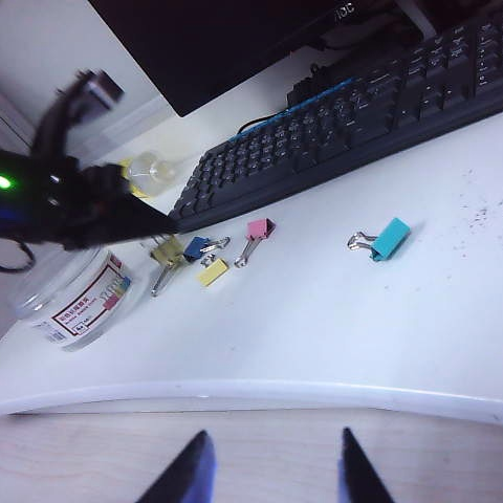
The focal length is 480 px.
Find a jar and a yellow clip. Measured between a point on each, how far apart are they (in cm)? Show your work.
Jar: pixel (73, 292), depth ≈ 43.0 cm
Yellow clip: pixel (218, 267), depth ≈ 40.5 cm
Difference in the image plane ≈ 13.7 cm
Depth difference = 43.0 − 40.5 = 2.5 cm
Straight-line distance = √(difference in the image plane² + depth difference²) = √(13.7² + 2.5²) = 13.9 cm
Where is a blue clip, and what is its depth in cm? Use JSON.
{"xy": [384, 245], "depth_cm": 28.4}
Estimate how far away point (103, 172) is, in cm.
34.7
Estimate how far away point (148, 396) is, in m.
0.341
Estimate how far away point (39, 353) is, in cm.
50.1
